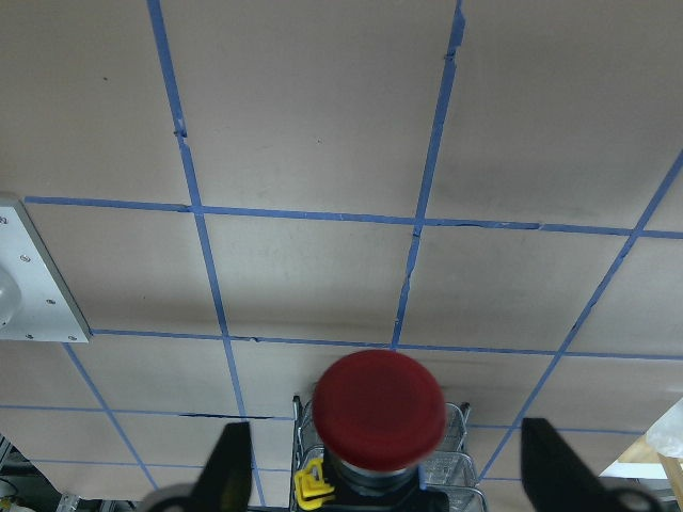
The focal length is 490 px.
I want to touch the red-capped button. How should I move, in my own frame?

0.2 cm left, 1.6 cm up and 1.0 cm back.

